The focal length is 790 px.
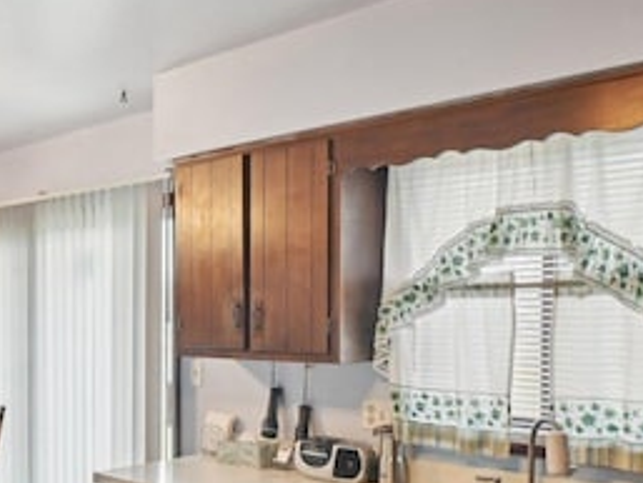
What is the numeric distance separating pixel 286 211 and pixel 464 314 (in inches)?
27.1

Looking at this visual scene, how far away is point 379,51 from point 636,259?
974mm

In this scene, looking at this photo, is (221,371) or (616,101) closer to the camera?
(616,101)

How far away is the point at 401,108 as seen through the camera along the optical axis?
2.56 m

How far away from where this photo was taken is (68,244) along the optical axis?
3906 mm

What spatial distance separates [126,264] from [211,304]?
814 millimetres

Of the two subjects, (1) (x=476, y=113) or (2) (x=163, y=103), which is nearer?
(1) (x=476, y=113)

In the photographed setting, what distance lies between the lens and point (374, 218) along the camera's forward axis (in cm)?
286

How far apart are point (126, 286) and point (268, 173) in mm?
1132

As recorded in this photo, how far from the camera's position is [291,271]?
279 cm

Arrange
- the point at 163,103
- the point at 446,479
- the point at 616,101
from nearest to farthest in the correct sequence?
the point at 616,101, the point at 446,479, the point at 163,103

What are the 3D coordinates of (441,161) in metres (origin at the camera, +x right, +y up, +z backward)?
(0.38, 0.26, -2.73)

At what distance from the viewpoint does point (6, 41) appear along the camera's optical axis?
8.91 ft

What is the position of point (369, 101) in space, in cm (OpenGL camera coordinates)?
(13, 44, -263)

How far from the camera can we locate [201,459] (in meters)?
3.18

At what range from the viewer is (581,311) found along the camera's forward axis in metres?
2.49

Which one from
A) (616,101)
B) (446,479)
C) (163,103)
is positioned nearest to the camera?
(616,101)

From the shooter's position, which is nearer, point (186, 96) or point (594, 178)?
point (594, 178)

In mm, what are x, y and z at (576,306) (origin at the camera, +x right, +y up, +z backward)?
(737, -201, -2502)

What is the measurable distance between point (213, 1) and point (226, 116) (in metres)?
0.57

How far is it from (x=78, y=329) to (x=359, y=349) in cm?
171

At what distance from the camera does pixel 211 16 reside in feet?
8.58

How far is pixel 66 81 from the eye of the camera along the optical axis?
3.20 metres
